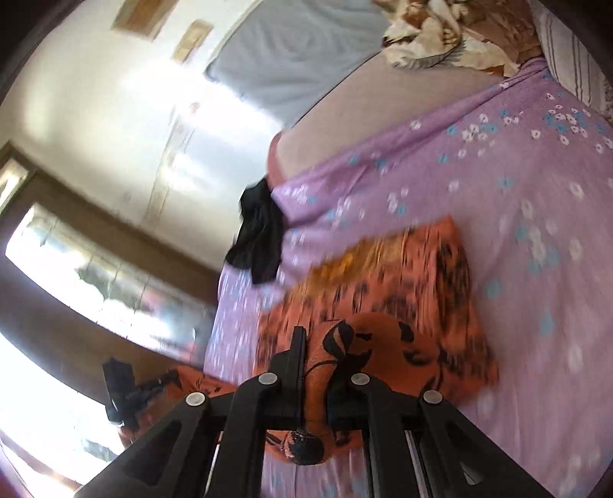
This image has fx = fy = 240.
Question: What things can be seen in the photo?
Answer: A bed with a purple flowered sheet, an orange and black patterned cloth, a crumpled black cloth, pillows, a window and a black gripper are in view.

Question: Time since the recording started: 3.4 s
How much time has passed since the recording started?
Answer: 3.4 seconds

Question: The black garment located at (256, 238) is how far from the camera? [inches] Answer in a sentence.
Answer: Relative to the camera, the black garment located at (256, 238) sits at a depth of 26.8 inches.

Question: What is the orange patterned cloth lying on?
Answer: The orange patterned cloth is lying on the purple flowered sheet.

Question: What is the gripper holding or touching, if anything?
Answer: The gripper is holding part of an orange cloth with a black pattern.

